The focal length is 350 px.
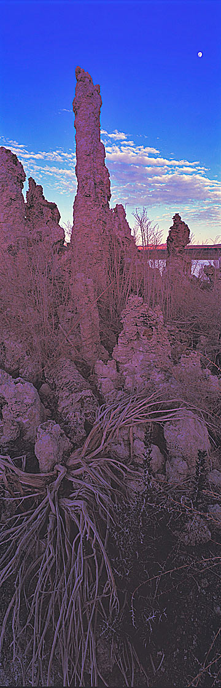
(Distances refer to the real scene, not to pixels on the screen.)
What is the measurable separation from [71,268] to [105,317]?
554 mm

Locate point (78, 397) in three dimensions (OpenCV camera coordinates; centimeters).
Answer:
(-18, 30, 192)

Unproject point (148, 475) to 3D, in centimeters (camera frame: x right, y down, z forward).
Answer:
(14, 48, 126)

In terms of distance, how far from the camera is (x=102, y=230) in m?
3.62

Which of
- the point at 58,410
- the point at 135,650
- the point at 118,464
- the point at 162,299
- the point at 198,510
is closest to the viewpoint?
the point at 135,650

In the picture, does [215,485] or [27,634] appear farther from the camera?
[215,485]

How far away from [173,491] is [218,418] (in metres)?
0.56

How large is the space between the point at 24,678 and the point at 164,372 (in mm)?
1375

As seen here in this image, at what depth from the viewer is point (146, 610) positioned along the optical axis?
1028mm

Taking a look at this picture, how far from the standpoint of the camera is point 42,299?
258 cm

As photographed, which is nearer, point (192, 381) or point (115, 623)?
point (115, 623)

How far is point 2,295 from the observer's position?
2.64 metres

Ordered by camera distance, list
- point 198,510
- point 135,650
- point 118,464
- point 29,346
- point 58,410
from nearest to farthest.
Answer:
point 135,650, point 198,510, point 118,464, point 58,410, point 29,346

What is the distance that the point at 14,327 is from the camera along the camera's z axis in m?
2.51

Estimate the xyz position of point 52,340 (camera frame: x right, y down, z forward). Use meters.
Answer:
(-0.41, -0.03, 2.46)

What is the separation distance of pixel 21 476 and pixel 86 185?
3087mm

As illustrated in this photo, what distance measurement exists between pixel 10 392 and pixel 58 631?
106cm

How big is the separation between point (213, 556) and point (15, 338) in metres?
1.79

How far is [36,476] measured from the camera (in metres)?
1.52

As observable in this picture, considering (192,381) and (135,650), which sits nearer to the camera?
(135,650)

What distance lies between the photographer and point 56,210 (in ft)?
15.4

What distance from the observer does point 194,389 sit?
1893 millimetres

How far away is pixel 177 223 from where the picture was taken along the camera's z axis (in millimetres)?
5367
